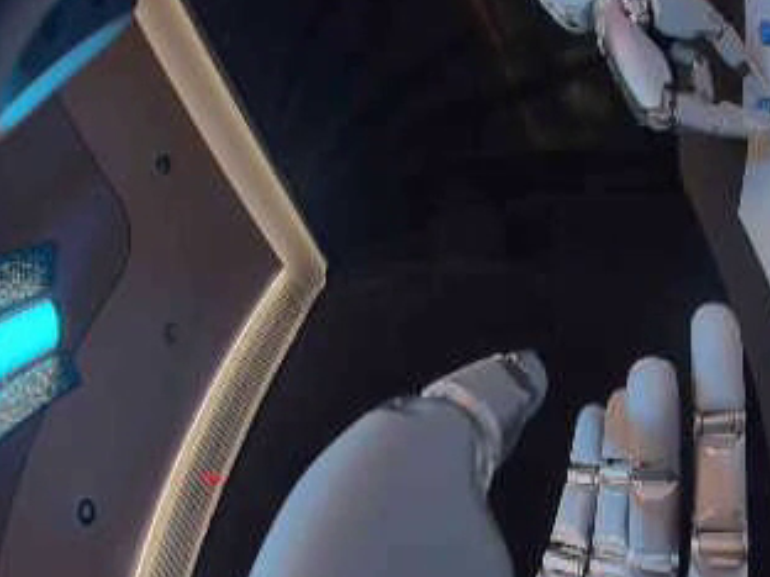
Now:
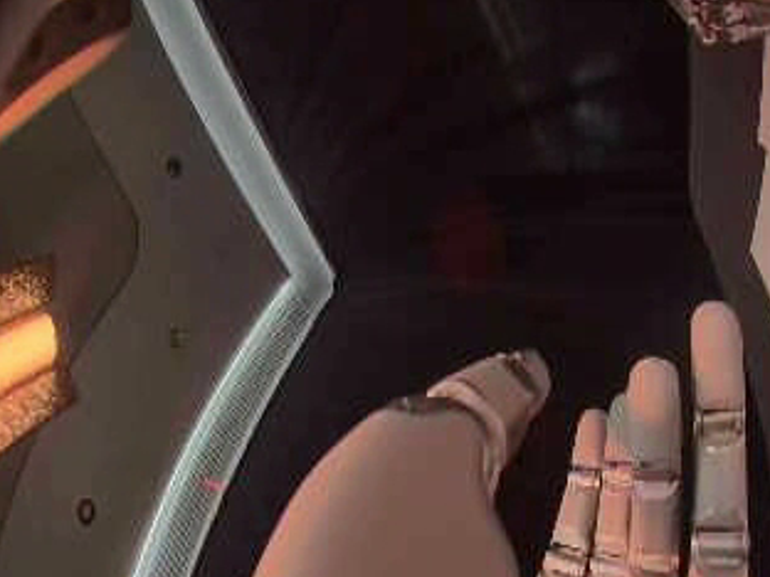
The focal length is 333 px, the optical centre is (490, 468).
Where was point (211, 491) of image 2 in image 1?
[210, 485]
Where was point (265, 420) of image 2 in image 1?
[261, 412]
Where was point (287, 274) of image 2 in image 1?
[280, 265]
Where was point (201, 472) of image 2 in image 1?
[200, 465]
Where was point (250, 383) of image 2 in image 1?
[246, 376]
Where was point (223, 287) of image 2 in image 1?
[216, 282]
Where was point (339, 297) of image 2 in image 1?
[332, 286]
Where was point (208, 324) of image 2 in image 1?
[202, 319]
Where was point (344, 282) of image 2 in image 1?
[336, 271]
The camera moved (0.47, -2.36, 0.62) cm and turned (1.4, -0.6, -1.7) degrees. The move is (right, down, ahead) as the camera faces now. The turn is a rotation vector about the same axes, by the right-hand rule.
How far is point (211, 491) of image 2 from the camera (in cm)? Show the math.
Same point in image 1: (210, 485)
Lens distortion: too large to triangulate
Estimated depth ≈ 106.0 cm
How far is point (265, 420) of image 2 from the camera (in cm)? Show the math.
Same point in image 1: (261, 412)
Lens distortion: too large to triangulate
Estimated depth ≈ 117.4 cm
